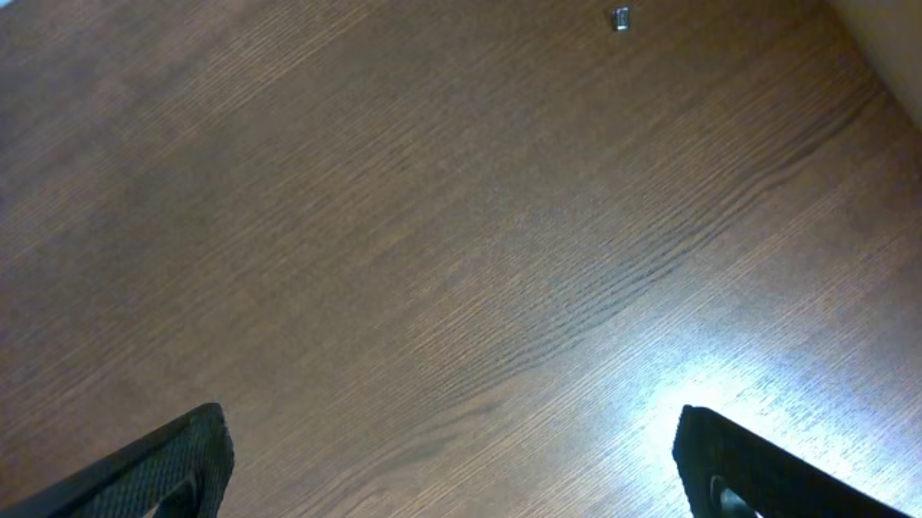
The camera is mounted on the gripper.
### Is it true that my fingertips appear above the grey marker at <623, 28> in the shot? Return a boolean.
false

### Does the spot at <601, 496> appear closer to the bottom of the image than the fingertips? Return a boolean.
true

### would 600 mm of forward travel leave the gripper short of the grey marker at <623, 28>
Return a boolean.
false

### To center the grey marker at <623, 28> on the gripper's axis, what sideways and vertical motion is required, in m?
0.120 m right; 0.083 m up

